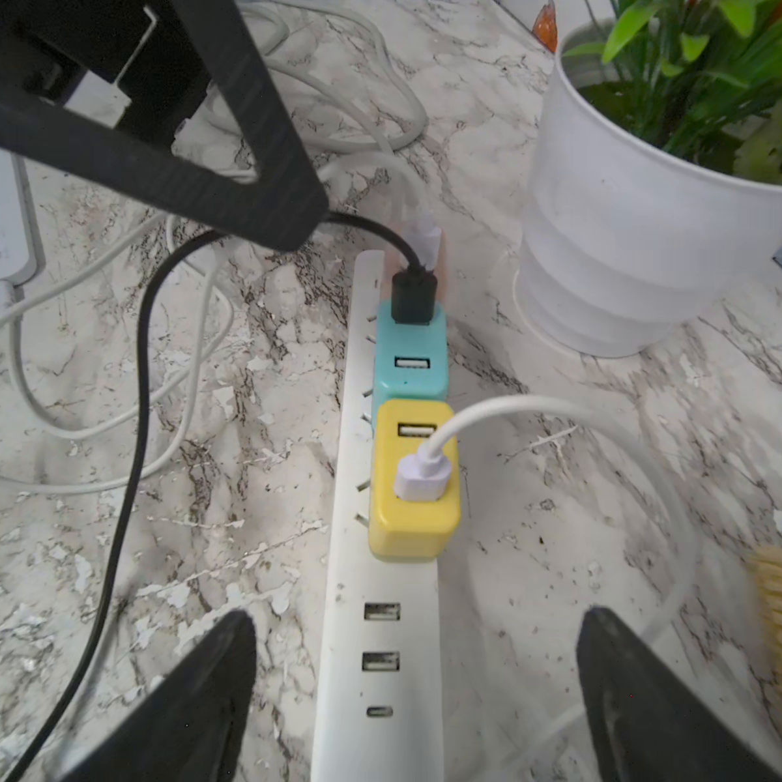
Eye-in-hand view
How far are the tips of the gripper jaws from the yellow charger?
=> Roughly 1.2 inches.
